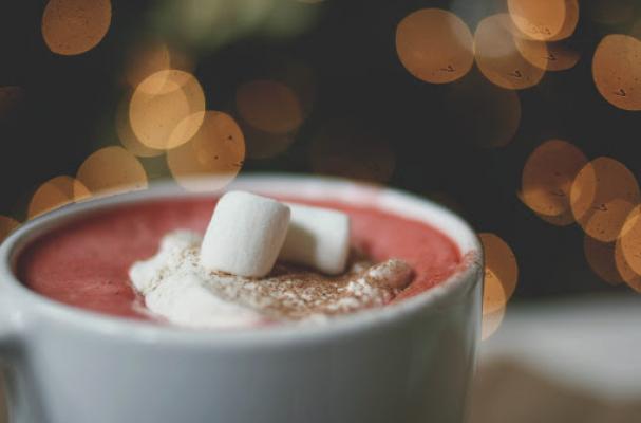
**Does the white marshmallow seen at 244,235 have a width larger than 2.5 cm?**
no

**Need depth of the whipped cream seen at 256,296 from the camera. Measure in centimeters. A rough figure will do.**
Approximately 16 cm.

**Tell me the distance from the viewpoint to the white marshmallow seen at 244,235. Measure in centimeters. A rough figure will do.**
18 cm.

